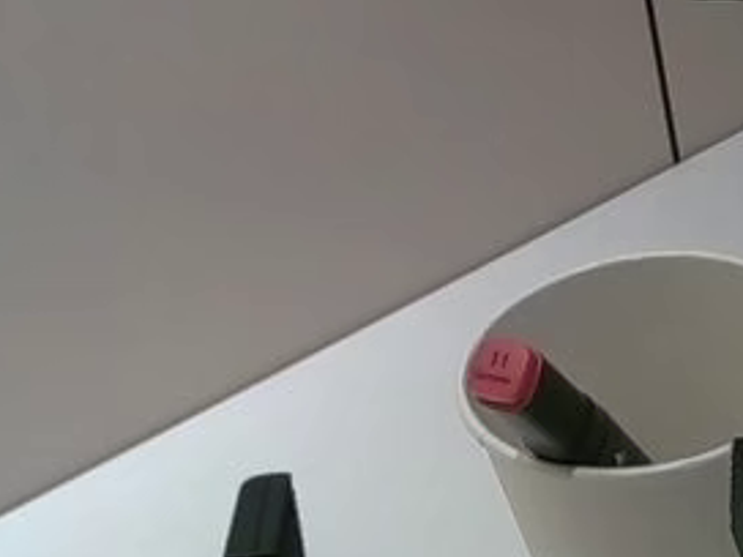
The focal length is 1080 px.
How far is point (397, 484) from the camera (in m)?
0.401
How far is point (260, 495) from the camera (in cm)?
17.3
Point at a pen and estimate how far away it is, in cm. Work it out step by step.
Pixel: (561, 424)
Edges: (525, 447), (575, 389)
Span in the image = sqrt((575 - 525)^2 + (447 - 389)^2) = 77 px
Actual span: about 1.6 cm
Depth = focal length * actual span / span in the image = 1080 * 1.6 / 77 = 22.4 cm
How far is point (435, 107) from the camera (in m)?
0.507
